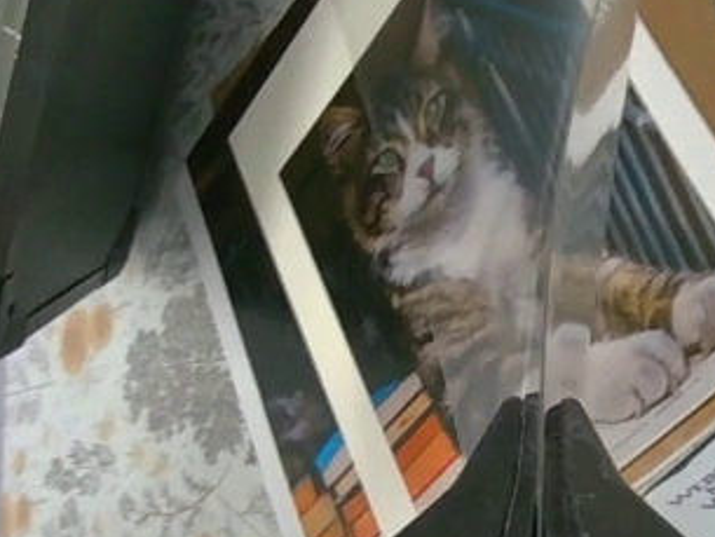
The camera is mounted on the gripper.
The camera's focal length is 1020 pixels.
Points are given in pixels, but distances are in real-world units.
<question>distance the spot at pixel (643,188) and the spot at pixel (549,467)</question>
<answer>I get 26.3 cm.</answer>
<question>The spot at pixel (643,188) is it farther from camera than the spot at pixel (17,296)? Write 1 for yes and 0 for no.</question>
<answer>0</answer>
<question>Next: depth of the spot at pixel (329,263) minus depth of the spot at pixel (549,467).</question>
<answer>It's 39.3 cm deeper.</answer>
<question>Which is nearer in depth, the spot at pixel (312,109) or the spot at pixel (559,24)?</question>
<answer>The spot at pixel (559,24) is closer to the camera.</answer>
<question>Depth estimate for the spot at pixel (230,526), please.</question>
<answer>That's 55.6 cm.</answer>
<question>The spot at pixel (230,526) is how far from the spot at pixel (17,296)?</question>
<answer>17.6 cm</answer>
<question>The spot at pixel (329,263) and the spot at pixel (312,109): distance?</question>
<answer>Estimated: 8.2 cm.</answer>
